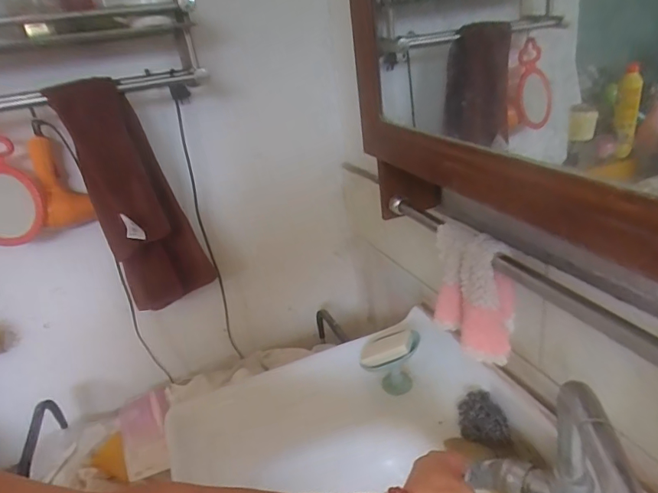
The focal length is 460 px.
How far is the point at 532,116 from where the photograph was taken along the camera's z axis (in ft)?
3.610

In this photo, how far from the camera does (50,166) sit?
79.5 centimetres

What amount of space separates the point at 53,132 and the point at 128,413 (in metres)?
0.554

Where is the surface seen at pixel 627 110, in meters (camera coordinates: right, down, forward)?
(0.824, -0.374, 1.265)

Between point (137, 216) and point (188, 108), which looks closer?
point (137, 216)

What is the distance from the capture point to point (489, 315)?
1.602 feet

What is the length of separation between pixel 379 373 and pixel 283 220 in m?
0.465

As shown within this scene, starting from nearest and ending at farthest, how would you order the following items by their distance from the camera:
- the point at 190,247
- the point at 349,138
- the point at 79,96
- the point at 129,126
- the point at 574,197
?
the point at 574,197 < the point at 79,96 < the point at 129,126 < the point at 190,247 < the point at 349,138

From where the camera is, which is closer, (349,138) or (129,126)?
(129,126)

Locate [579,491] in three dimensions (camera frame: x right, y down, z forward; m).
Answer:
(0.242, 0.236, 0.443)

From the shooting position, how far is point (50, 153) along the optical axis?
795 mm

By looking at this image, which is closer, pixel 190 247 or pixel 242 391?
pixel 242 391

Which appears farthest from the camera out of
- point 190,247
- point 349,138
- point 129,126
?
point 349,138

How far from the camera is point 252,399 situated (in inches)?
27.68

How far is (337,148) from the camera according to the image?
3.427ft

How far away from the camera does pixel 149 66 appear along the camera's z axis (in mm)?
797

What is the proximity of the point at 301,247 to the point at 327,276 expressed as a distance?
3.64 inches

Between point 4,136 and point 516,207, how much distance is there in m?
0.792

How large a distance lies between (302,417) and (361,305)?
430mm

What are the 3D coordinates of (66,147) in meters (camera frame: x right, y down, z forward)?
(-0.454, -0.172, 0.794)

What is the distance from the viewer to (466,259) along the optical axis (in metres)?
0.503

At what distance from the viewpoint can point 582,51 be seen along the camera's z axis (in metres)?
1.719

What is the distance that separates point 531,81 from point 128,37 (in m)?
0.869
